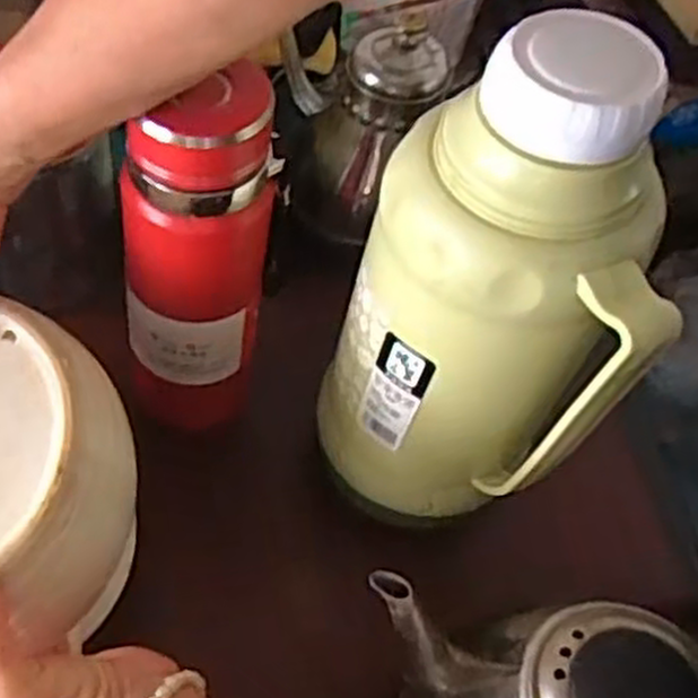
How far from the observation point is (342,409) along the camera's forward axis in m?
0.514

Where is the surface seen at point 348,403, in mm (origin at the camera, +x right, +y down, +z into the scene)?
(-3, 32, 506)

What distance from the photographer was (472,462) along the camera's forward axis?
0.496 meters

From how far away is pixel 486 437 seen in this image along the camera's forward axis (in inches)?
18.81

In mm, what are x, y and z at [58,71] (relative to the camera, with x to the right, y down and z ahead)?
(-122, -115, 359)

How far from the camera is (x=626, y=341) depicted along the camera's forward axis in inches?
14.54

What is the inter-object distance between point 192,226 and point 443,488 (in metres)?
0.212

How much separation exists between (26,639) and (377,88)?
1.374 feet

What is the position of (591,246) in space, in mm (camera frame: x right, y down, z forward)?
(94, -40, 382)

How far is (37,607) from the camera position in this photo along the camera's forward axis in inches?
14.50

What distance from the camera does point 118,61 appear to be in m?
0.349

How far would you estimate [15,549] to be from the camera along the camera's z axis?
35.3 centimetres

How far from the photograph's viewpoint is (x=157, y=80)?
1.185ft

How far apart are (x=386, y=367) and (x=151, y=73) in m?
0.184

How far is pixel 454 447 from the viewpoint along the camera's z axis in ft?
1.598
